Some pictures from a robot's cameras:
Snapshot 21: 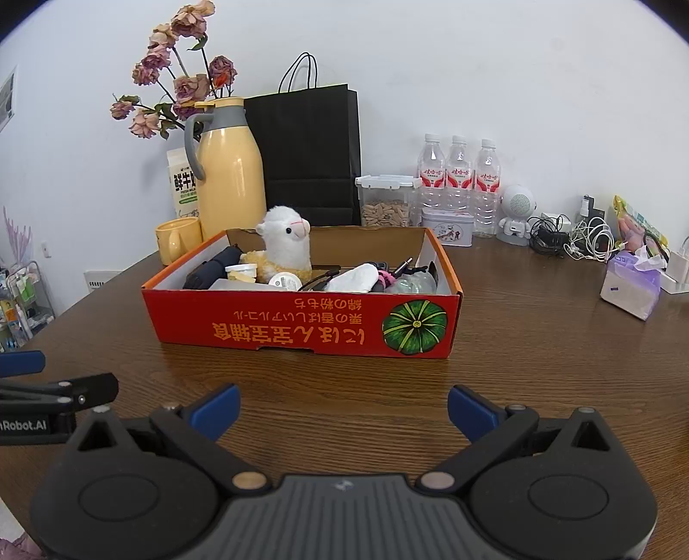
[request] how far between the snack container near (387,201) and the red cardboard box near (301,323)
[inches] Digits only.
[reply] 15.7
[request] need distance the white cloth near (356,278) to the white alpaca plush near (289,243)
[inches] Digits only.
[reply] 3.8
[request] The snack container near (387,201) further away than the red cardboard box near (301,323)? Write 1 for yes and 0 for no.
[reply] 1
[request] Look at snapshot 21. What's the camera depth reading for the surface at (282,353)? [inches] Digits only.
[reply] 12.4
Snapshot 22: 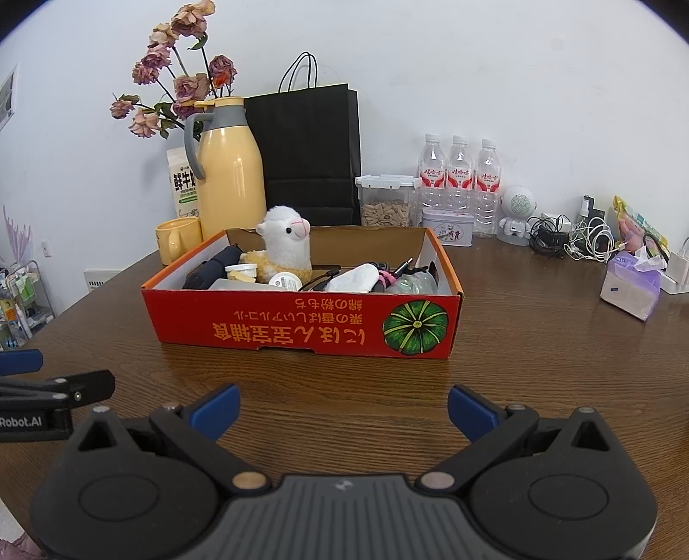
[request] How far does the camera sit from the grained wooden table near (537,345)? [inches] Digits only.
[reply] 12.3
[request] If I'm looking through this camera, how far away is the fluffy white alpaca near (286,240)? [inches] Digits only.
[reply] 14.2
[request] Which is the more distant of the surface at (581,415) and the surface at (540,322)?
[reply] surface at (540,322)
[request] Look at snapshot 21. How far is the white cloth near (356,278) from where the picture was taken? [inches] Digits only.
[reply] 12.7
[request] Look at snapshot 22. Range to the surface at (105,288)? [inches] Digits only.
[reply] 19.2
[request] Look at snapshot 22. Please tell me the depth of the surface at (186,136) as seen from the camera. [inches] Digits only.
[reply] 17.5
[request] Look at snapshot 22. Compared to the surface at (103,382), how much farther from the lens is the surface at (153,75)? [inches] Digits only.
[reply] 13.1
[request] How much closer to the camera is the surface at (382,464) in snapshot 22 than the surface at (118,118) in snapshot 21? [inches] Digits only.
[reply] 13.5
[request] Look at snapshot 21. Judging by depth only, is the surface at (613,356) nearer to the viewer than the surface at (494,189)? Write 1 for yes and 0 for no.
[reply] 1
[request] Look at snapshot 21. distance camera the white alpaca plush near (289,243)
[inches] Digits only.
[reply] 14.3
